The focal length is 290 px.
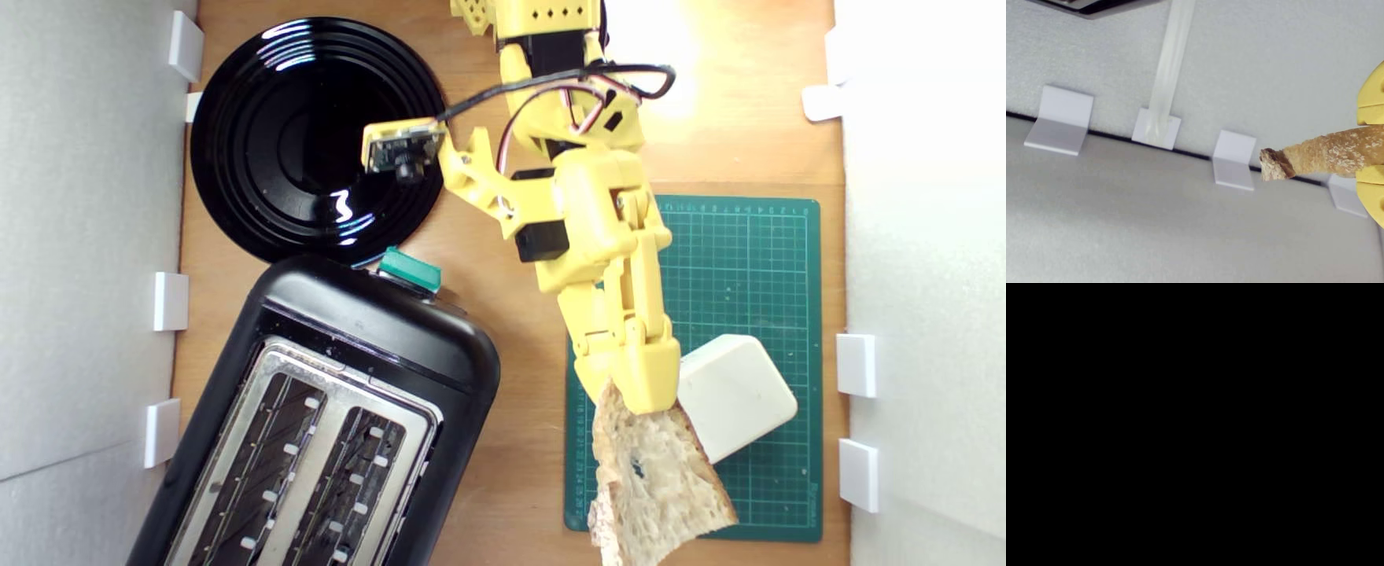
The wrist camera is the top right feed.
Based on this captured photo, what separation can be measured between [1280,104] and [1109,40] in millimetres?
315

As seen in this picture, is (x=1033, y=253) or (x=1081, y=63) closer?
(x=1033, y=253)

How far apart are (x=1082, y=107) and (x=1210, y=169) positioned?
0.232 m

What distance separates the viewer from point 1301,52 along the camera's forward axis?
540 mm

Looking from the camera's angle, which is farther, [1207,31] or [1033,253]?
[1207,31]

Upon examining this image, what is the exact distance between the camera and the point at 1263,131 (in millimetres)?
557

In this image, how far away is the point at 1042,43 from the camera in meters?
0.449

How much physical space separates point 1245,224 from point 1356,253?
0.693 feet

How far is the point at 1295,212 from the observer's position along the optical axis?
0.511 m

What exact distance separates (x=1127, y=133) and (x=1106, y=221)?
158mm

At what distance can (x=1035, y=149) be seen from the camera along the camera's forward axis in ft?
1.399

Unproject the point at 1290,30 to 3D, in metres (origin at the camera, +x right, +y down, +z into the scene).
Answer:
(0.169, -0.195, 0.529)

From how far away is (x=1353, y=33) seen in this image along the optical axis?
555mm

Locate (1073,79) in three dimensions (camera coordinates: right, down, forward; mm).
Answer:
(-188, -96, 468)

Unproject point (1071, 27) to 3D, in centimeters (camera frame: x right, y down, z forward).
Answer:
(-18.4, -17.1, 45.3)

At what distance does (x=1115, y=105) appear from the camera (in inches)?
19.31

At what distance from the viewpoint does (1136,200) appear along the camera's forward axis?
434 mm

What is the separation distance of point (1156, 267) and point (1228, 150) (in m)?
0.242

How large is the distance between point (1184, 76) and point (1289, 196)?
0.926 ft

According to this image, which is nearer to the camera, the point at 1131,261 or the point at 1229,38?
the point at 1131,261

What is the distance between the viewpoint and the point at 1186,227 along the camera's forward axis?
435mm
